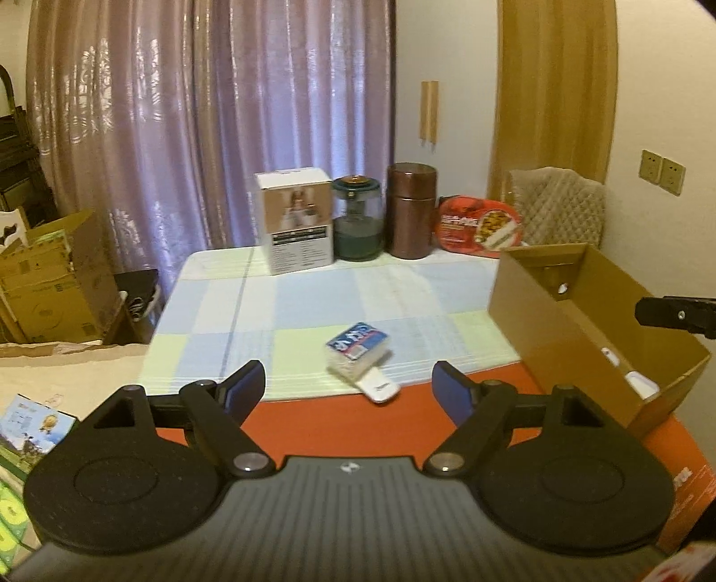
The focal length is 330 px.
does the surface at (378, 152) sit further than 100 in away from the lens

No.

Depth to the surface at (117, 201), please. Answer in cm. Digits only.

131.0

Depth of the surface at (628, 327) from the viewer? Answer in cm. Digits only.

42.2

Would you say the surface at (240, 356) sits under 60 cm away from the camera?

Yes.

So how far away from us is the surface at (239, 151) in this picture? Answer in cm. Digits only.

134.6

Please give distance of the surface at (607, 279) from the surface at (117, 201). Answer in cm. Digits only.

184.2

